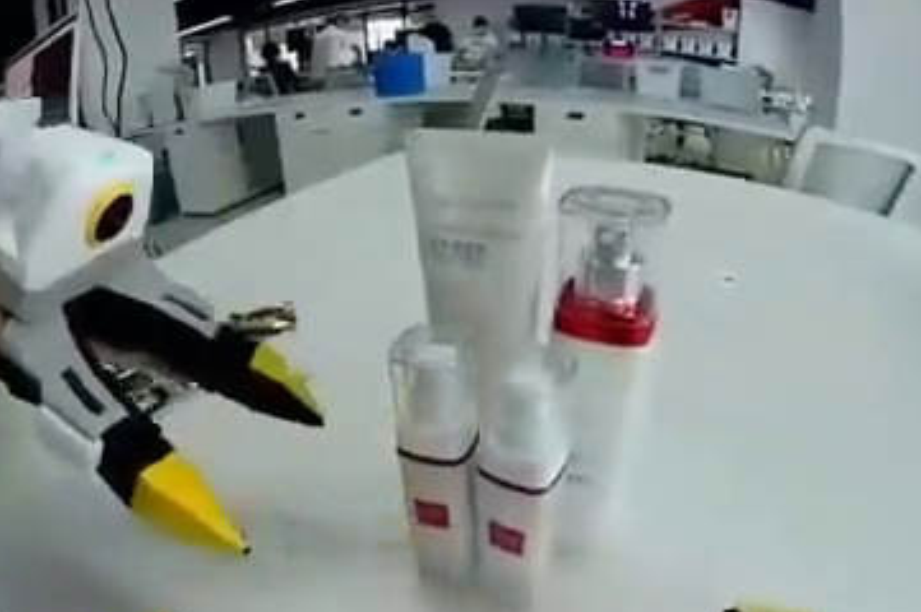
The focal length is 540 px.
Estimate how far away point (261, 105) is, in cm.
295.7
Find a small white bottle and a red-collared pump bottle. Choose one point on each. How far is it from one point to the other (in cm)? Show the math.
Small white bottle: pixel (524, 434), depth ~ 17.7 cm
Red-collared pump bottle: pixel (603, 330), depth ~ 18.7 cm
Difference across the image ~ 4.7 cm
Depth difference = 18.7 - 17.7 = 1.0 cm
Distance = sqrt(difference across the image**2 + depth difference**2) = sqrt(4.7**2 + 1.0**2) = 4.8 cm
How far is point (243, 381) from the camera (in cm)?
23.5
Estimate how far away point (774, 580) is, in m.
0.223
